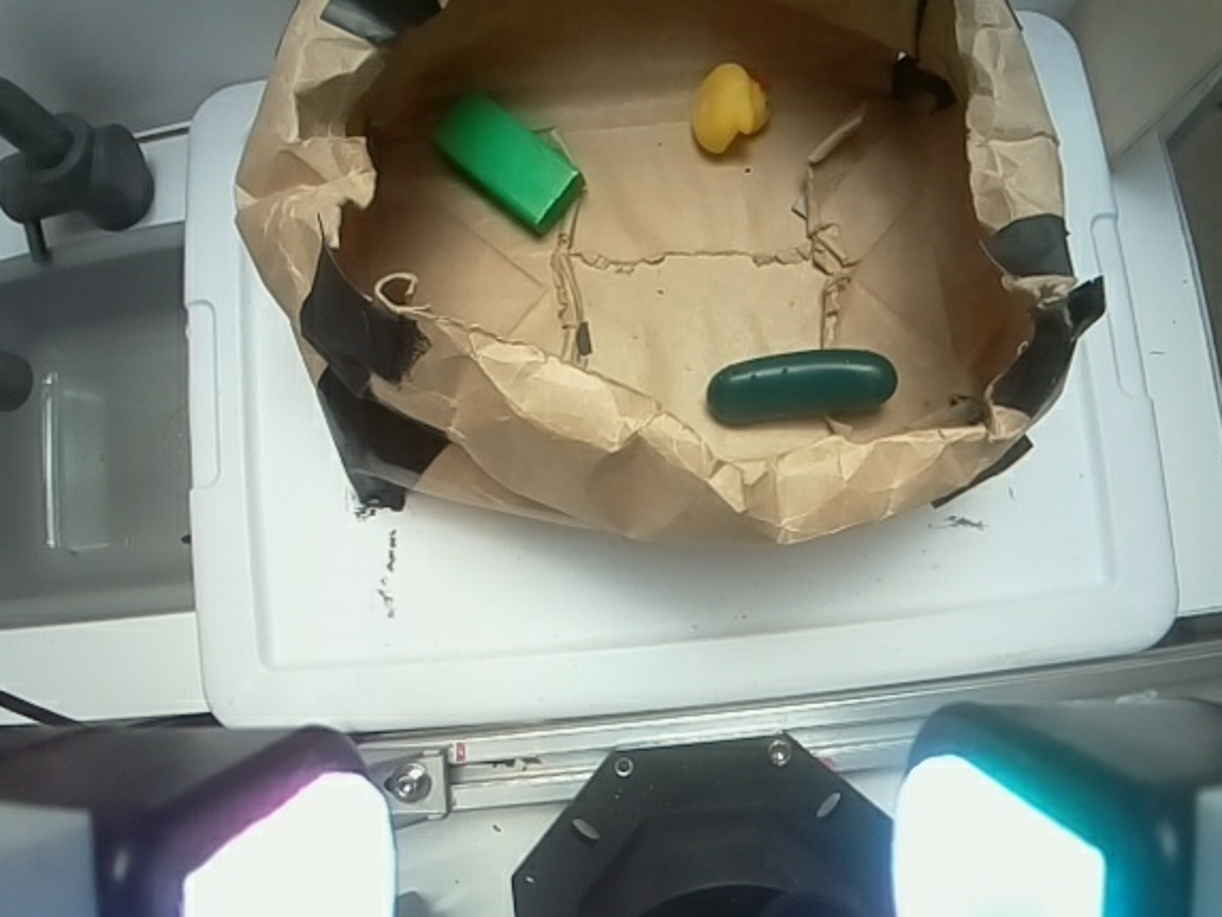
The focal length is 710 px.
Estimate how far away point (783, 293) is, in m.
0.296
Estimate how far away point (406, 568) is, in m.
0.291
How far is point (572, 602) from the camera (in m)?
0.288
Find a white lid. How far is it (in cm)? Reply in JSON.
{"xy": [679, 596], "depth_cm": 28.8}
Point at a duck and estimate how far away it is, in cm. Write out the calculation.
Position in the image: (726, 107)
Edges: (694, 128), (757, 85)
Size in the image = √((757 - 694)² + (128 - 85)²) = 76 px
Physical size ≈ 3.1 cm
Distance = focal length · physical size / size in the image = 710 · 3.1 / 76 = 29.0 cm
